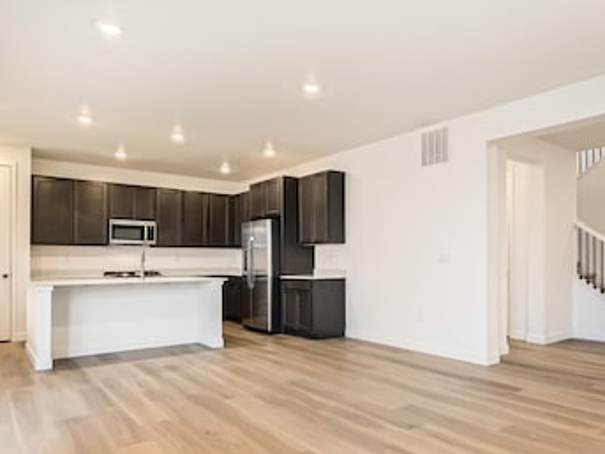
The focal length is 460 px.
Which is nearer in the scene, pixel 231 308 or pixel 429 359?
pixel 429 359

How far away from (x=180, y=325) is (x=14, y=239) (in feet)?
8.69

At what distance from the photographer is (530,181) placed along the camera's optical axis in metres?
6.12

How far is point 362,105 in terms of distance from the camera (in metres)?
4.59

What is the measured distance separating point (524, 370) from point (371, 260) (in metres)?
2.41

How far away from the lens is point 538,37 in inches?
123

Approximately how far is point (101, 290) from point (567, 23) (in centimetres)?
493

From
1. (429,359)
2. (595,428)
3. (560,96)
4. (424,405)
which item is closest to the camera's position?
(595,428)

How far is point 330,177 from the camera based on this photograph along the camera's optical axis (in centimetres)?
647

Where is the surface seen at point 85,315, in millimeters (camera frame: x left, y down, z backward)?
(2363, 991, -5104)

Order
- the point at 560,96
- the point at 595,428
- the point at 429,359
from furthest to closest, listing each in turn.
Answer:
the point at 429,359 > the point at 560,96 > the point at 595,428

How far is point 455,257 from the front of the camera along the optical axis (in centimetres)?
496

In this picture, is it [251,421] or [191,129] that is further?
[191,129]

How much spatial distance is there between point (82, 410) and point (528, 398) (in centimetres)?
334

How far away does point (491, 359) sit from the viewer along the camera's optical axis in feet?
14.9

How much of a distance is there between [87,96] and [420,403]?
398 cm

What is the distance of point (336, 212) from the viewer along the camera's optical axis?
6503 mm

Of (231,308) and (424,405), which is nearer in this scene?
(424,405)

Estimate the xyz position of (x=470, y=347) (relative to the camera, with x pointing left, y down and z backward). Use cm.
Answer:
(-180, 129, -472)

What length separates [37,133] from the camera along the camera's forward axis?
5.78 meters

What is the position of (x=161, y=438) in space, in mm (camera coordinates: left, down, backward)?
(844, 1288, -2728)

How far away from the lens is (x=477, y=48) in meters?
3.32

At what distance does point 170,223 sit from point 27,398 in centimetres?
460
